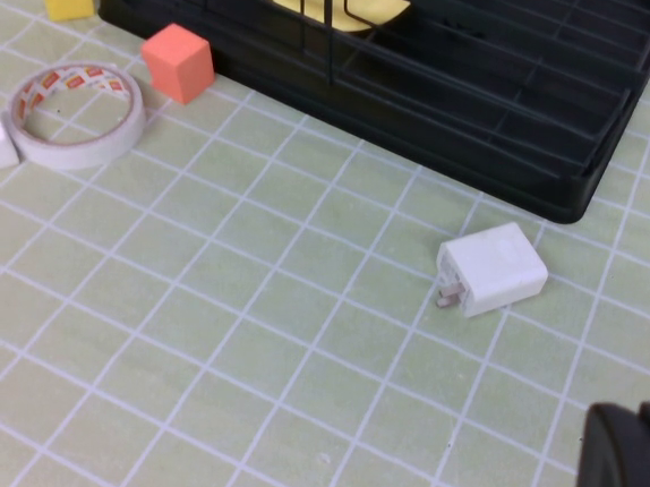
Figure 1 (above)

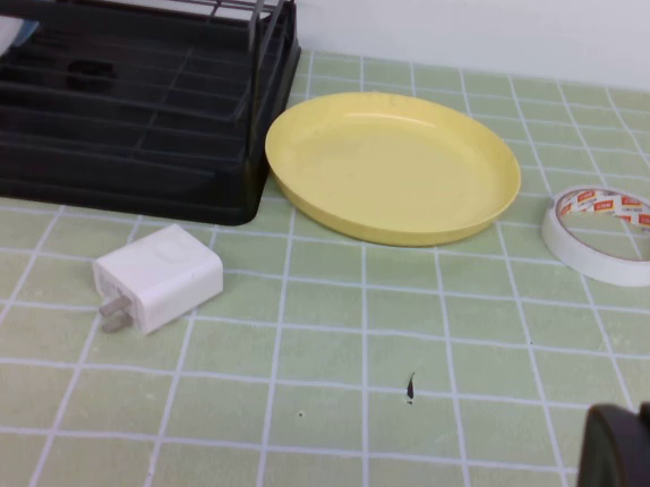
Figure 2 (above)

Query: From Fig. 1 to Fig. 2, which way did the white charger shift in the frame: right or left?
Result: left
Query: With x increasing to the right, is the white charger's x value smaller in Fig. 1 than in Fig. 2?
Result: no
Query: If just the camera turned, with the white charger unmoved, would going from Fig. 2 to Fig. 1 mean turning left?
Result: yes
